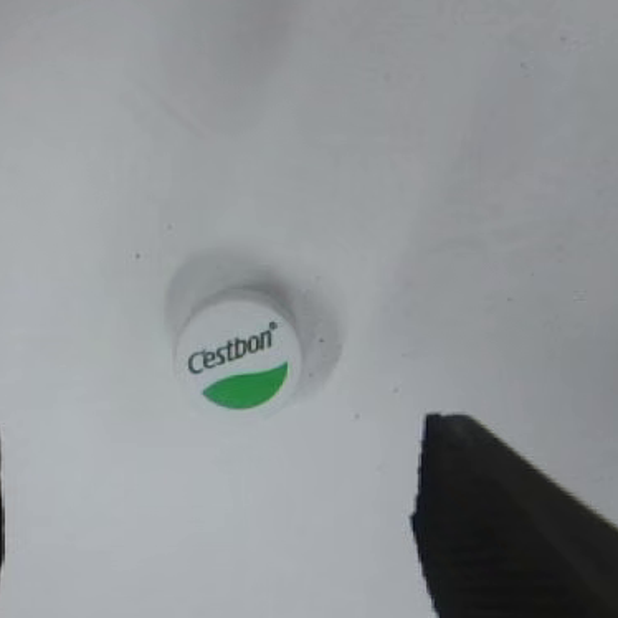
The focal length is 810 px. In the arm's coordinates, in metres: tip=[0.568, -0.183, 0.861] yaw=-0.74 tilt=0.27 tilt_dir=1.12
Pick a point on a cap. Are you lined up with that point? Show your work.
Cap: at (240, 356)
Going straight down, the gripper lands at: (228, 381)
Offset right in the image ≈ 0.003 m
Offset up in the image ≈ 0.006 m
Image right, in the arm's axes = (cos(yaw), sin(yaw)) = (cos(-0.74), sin(-0.74)) = (0.738, -0.674)
Image up, in the arm's axes = (-sin(yaw), cos(yaw)) = (0.674, 0.738)
Move = offset right × image right + offset up × image up = 0.003 × (0.738, -0.674) + 0.006 × (0.674, 0.738) = (0.006, 0.002) m
Target = tip + move = (0.568, -0.183) + (0.006, 0.002) = (0.574, -0.181) m
Distance to move = √(0.006² + 0.002²) = 0.006 m
Lined up (within 0.02 m)? 0.006 < 0.02, so yes
